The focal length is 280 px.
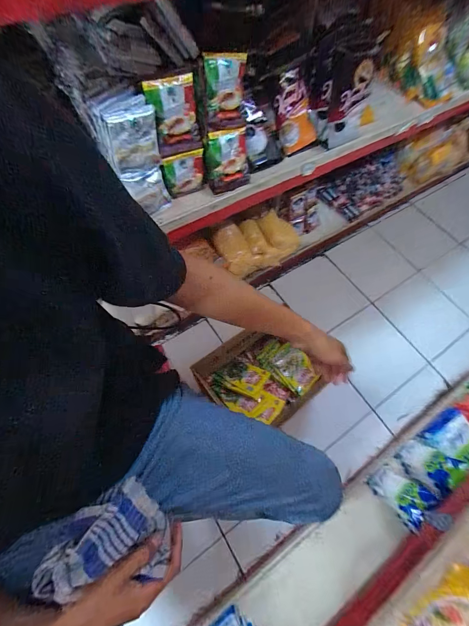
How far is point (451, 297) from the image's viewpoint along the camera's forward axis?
3.606 feet

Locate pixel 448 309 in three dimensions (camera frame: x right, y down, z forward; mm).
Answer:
(862, -13, 1084)

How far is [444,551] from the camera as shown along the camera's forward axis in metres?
0.375

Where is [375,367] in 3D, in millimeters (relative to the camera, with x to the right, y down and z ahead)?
(513, 196, 982)

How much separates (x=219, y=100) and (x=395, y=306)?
93.4 centimetres

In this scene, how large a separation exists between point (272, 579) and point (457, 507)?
1.715 ft

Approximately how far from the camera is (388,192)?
1.192m

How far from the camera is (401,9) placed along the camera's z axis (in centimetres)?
72.4

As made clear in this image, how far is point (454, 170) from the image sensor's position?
1363 millimetres

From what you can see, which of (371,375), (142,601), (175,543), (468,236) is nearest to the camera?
(142,601)

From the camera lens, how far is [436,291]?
111.0 centimetres

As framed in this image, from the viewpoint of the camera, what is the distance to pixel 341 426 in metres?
0.885

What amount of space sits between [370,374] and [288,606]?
2.229 ft

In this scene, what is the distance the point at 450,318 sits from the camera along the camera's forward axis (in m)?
1.067

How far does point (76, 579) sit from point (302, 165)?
859 millimetres

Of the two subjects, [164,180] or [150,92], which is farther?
[164,180]

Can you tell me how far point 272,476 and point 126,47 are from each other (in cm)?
75.0

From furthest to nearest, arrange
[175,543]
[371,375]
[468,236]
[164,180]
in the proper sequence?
[468,236] → [371,375] → [164,180] → [175,543]

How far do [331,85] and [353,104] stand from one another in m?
0.072

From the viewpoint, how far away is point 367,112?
2.748ft

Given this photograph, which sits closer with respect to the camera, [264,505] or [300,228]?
[264,505]

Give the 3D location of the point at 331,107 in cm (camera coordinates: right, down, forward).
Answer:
(24.8, -52.3, 69.7)

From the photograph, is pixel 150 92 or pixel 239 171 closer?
pixel 150 92
